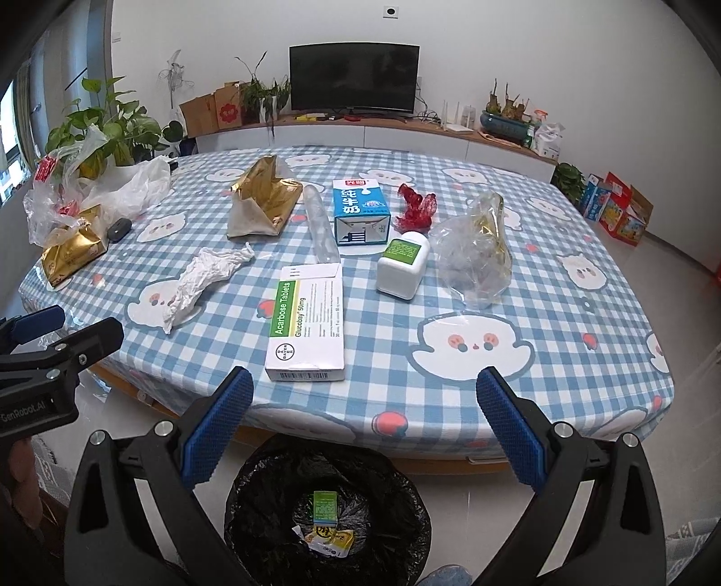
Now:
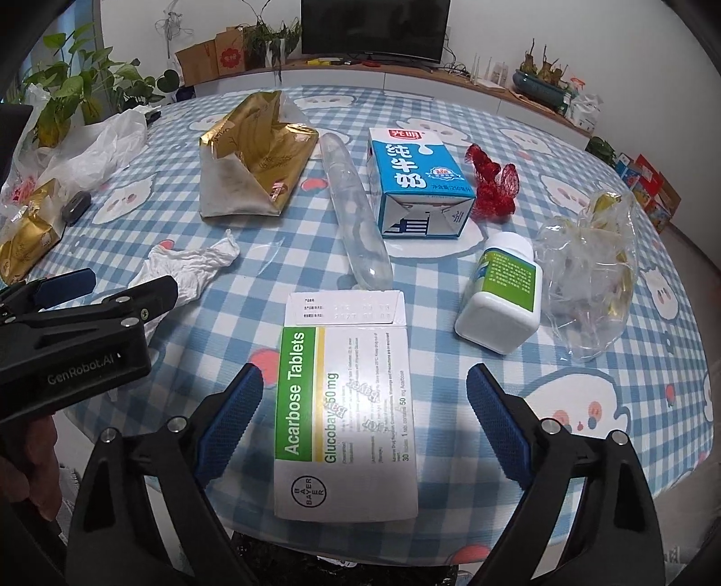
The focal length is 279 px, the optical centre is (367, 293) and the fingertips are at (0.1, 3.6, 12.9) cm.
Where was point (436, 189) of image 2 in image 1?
[365, 213]
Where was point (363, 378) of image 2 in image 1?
[317, 299]
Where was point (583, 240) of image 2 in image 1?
[461, 227]
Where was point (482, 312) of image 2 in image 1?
[382, 268]
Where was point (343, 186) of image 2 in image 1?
[316, 218]
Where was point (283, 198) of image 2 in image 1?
[280, 225]
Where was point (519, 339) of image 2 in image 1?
[410, 284]
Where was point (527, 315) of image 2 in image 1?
[408, 267]
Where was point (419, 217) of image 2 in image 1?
[359, 231]
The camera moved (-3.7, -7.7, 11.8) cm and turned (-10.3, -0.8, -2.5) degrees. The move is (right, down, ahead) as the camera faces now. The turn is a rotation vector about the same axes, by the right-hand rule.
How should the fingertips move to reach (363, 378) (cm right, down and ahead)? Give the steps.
Match in image 1: (317, 299)
Lens distortion: small
With the camera's turn undone = (317, 299) rotated by (10.3, 0.8, 2.5) degrees = (321, 246)
Disparity in y = 246 - 378 = -132 px
Pixels from centre = 246 - 293 = -47 px
Depth = (focal length · move down - pixels from centre · move ahead) / disparity = (279 · (-7.7) - (-47) · 11.8) / (-132) = (-2148.3 - (-554.6)) / (-132) = -1593.7 / (-132) = 12.1 cm
Right of the camera = (x - centre x) · depth / focal length = (363 - 367) · 12.1 / 279 = -0.2 cm
Down from the camera = (y - centre y) · depth / focal length = (378 - 293) · 12.1 / 279 = 3.7 cm
From the fingertips = (right, down, depth) - fingertips = (-0.2, 3.7, 12.1) - (0.1, 3.6, 12.9) = (-0.3, 0.1, -0.8) cm
Between the fingers? yes
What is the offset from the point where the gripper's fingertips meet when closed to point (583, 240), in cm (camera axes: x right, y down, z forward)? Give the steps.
Match in image 1: (461, 227)
Lens distortion: too large to triangulate
Depth by eye ≈ 13.4 cm
Right of the camera ≈ 13.6 cm
Down from the camera ≈ -3.4 cm
From the fingertips = (right, down, depth) - fingertips = (13.6, -3.4, 13.4) - (0.1, 3.6, 12.9) = (13.5, -7.0, 0.5) cm
Between the fingers? no
